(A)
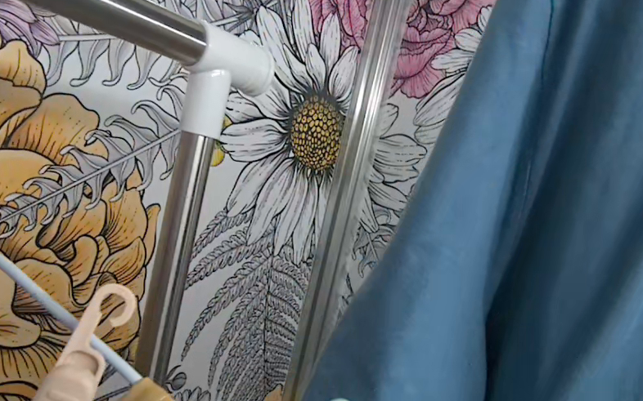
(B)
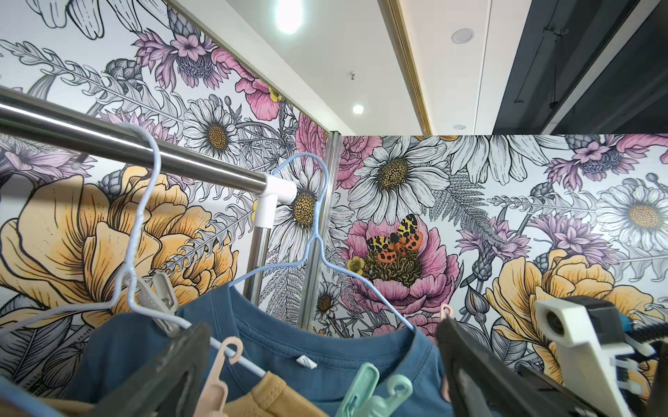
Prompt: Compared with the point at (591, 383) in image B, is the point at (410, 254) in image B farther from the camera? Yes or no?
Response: Yes

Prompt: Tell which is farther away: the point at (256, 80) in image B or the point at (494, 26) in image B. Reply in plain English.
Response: The point at (494, 26) in image B, I'd say.

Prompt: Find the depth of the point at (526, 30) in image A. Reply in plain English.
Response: Estimated at 0.263 metres.

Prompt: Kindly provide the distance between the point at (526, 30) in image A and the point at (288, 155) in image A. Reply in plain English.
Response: Approximately 0.498 metres.

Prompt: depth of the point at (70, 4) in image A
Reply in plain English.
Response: That's 0.268 metres.

